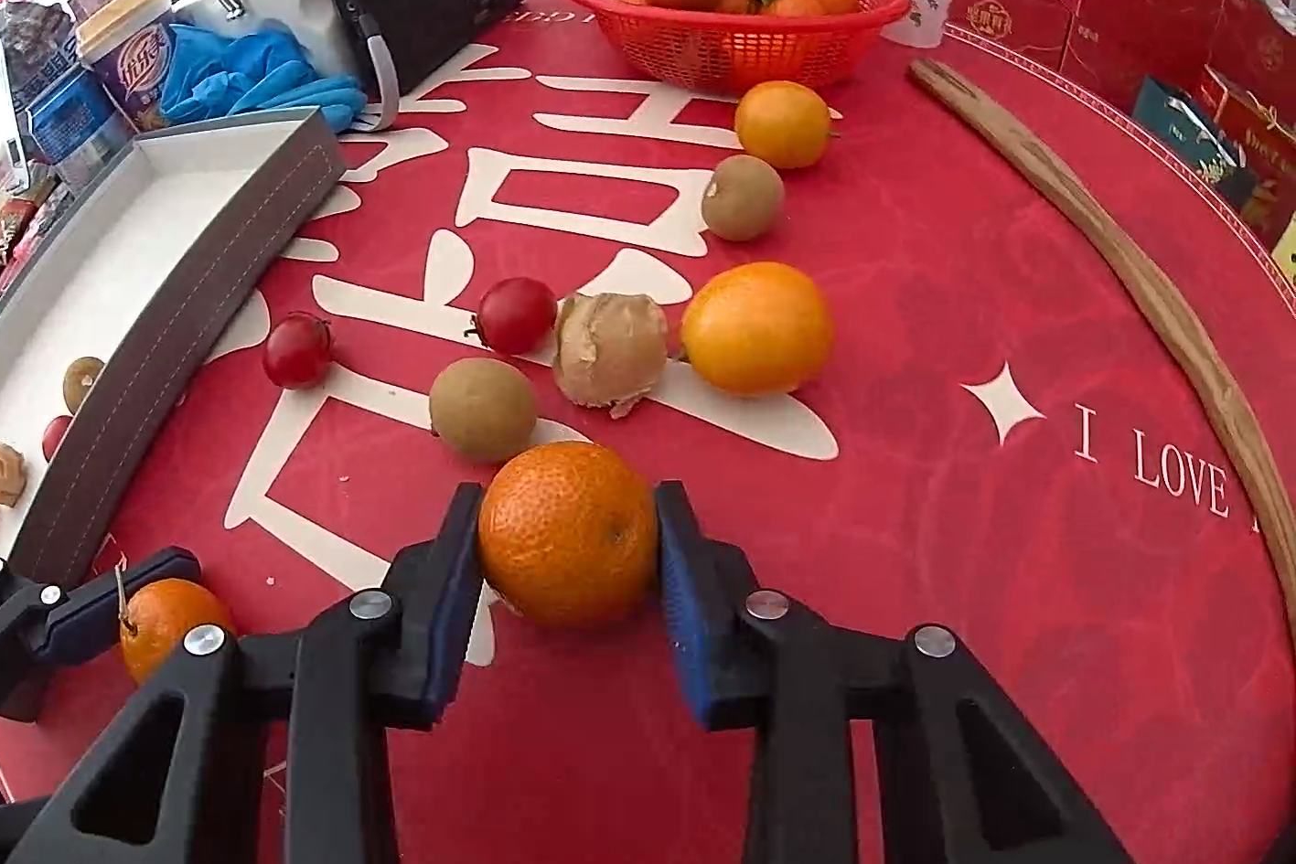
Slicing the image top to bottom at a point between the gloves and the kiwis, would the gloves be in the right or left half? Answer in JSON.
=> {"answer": "left"}
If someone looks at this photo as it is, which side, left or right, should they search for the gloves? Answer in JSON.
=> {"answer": "left"}
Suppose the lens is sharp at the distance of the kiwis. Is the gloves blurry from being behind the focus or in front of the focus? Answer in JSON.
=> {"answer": "behind the focus"}
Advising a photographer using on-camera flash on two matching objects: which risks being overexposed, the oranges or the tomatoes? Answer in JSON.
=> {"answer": "the oranges"}
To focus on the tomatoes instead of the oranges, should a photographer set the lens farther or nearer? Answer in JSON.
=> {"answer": "farther"}
